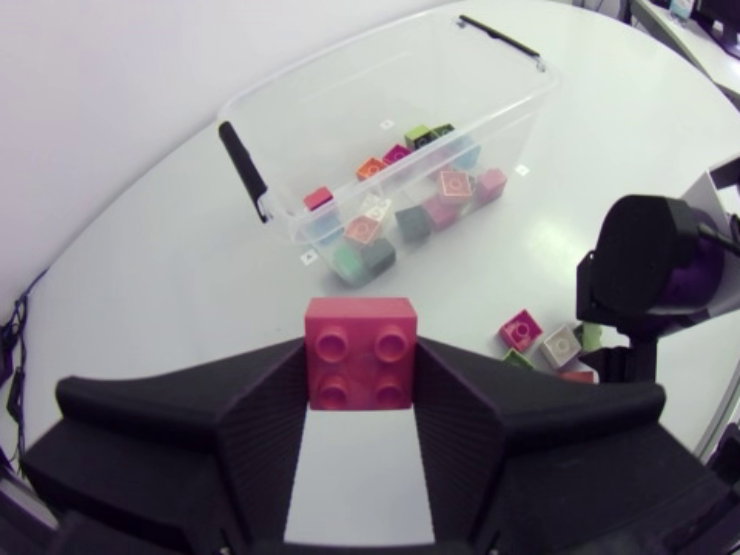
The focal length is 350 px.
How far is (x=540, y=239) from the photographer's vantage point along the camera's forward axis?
1.214 ft

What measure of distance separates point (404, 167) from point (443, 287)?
0.178m

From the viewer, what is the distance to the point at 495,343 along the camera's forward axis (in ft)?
1.098

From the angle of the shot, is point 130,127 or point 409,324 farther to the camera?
point 130,127

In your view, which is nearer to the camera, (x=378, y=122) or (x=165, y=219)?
(x=378, y=122)

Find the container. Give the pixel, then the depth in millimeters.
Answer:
(344, 68), 317 millimeters

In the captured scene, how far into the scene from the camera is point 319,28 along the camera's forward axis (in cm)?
55.1

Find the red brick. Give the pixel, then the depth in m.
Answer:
(359, 355), 0.096 m

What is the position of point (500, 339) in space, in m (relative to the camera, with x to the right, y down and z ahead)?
(0.132, 0.065, 0.335)

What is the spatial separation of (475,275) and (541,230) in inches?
4.03

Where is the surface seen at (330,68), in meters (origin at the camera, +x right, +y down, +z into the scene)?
(-0.039, -0.213, 0.310)

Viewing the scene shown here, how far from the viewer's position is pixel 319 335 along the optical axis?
92mm

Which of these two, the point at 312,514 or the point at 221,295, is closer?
the point at 312,514

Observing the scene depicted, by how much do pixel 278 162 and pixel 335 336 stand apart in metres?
0.315

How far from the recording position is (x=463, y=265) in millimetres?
374

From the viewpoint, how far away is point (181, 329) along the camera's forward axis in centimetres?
39.4

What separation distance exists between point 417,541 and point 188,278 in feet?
1.361

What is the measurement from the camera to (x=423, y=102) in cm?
40.0

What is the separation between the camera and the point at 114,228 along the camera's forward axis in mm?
493
